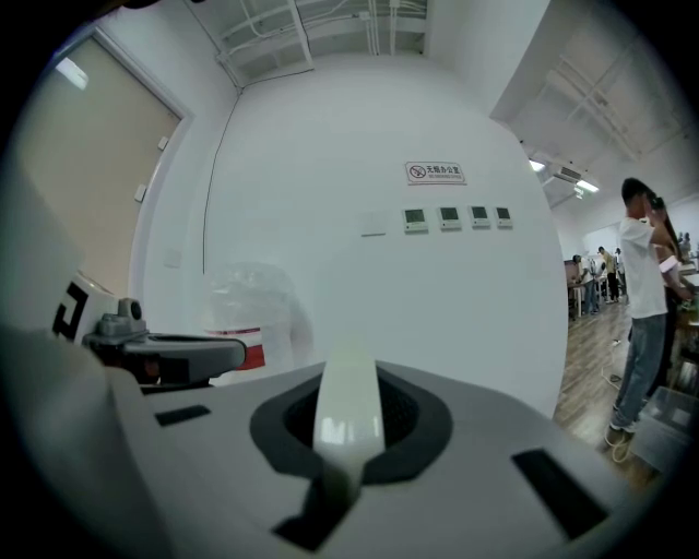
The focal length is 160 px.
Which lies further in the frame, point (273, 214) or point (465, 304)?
point (273, 214)

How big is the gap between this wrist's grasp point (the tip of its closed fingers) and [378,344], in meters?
0.46

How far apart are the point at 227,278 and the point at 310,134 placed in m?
0.79

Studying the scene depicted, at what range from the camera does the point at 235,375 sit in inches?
12.62

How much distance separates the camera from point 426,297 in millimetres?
524

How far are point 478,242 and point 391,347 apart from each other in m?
0.50

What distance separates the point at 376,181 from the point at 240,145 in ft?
2.88

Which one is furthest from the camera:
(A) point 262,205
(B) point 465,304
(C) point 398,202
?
(A) point 262,205

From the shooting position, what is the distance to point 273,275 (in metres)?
0.40

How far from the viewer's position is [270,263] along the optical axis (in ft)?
1.95

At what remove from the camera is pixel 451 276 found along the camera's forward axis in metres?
0.52

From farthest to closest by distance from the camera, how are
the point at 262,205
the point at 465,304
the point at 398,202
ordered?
1. the point at 262,205
2. the point at 398,202
3. the point at 465,304

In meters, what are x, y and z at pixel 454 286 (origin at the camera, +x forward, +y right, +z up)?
(0.517, 0.354, -0.024)

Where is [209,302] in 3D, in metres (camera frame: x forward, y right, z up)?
(0.331, -0.358, -0.058)

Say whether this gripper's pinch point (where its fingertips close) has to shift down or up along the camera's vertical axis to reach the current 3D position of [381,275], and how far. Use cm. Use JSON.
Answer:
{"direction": "up", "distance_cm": 6.6}

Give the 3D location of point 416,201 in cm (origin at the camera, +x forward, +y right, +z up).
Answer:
(55.9, 23.9, 29.4)

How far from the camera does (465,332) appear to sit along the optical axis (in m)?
0.49

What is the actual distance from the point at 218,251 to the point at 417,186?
2.970 feet

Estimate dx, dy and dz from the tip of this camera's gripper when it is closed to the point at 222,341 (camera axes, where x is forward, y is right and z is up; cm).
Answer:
(1.0, -10.7, -0.1)

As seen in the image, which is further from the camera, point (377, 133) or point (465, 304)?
point (377, 133)

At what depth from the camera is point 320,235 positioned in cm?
58.4

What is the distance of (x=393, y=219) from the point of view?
0.56 meters

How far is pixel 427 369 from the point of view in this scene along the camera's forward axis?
1.629 feet

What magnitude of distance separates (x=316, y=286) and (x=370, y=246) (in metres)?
0.24

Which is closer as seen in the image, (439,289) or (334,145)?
(439,289)

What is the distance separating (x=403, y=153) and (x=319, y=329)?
0.79 m

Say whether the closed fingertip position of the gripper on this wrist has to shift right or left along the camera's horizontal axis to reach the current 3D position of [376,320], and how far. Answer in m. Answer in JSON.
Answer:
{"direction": "right", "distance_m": 0.085}
